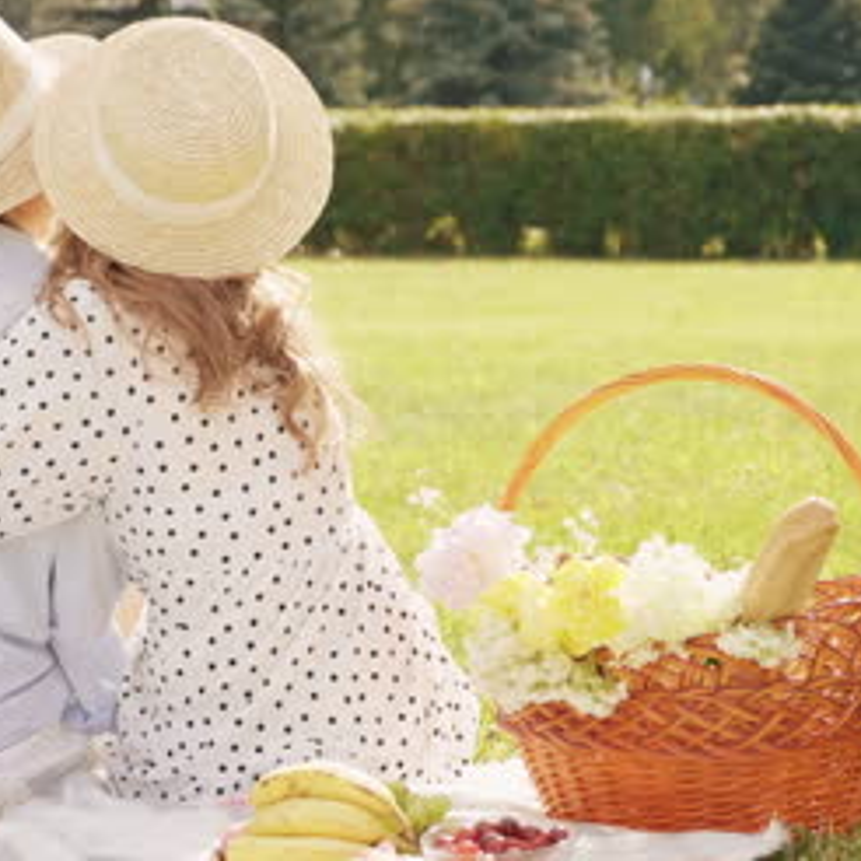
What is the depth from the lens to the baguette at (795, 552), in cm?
345.7
